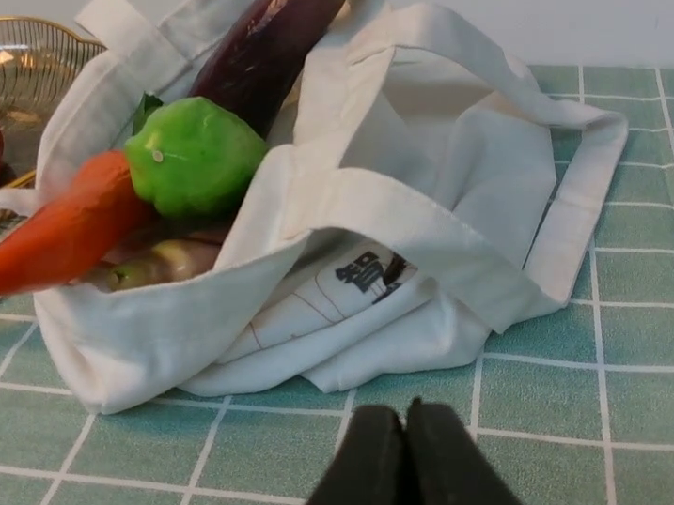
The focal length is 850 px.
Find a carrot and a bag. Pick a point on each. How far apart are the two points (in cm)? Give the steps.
Carrot: at (63, 239), depth ~ 29.7 cm
Bag: at (398, 252), depth ~ 29.0 cm
Difference across the image ~ 11.6 cm
Depth difference = 29.7 - 29.0 = 0.7 cm
Total distance = sqrt(difference across the image**2 + depth difference**2) = sqrt(11.6**2 + 0.7**2) = 11.6 cm
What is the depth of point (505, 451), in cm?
30.2
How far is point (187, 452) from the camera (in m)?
0.306
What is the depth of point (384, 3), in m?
0.380
